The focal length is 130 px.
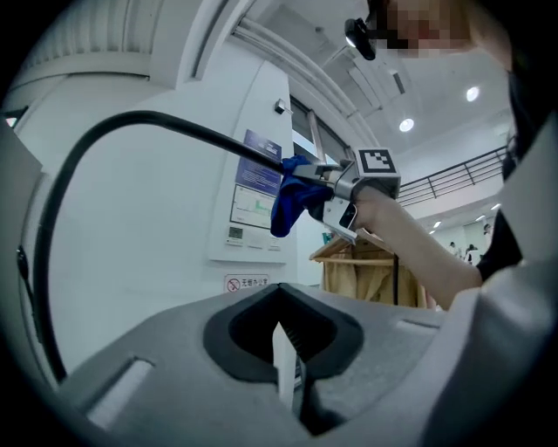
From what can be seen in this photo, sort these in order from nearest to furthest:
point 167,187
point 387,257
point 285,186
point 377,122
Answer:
point 285,186
point 387,257
point 167,187
point 377,122

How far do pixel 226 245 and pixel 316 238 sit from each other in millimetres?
967

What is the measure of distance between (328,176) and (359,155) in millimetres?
61

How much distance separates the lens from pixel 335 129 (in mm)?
2917

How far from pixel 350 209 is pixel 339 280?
21.24 inches

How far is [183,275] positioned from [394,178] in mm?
709

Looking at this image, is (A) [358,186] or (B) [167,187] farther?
(B) [167,187]

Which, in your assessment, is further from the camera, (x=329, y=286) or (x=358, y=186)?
(x=329, y=286)

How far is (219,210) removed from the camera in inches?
23.03

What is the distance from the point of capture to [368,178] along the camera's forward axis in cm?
16.2

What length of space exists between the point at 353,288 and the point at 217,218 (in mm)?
685

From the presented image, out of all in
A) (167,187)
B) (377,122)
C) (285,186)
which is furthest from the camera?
(377,122)

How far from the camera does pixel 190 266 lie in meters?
0.486

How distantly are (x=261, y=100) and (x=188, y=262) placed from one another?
4.663 feet

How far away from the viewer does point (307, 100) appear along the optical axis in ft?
7.265

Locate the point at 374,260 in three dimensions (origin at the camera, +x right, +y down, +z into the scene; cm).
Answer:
(31.6, 12.9, 37.1)

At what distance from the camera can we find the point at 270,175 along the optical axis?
0.809 m

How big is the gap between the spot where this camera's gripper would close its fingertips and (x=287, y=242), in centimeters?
67.1

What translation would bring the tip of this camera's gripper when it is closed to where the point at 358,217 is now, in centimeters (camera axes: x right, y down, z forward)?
(11.4, -5.9, 7.4)

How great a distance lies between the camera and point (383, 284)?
1.348 ft

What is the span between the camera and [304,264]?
3.654ft

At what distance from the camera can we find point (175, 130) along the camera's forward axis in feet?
0.529

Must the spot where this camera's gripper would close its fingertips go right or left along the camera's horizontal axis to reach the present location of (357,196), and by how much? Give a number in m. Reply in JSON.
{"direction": "right", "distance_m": 0.110}

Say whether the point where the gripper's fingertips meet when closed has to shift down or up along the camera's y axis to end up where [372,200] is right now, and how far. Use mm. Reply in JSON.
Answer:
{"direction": "up", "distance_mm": 85}

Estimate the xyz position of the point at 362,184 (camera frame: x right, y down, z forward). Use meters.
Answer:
(0.124, -0.055, 0.173)

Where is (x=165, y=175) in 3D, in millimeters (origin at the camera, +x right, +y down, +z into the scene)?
(-526, -217, 478)
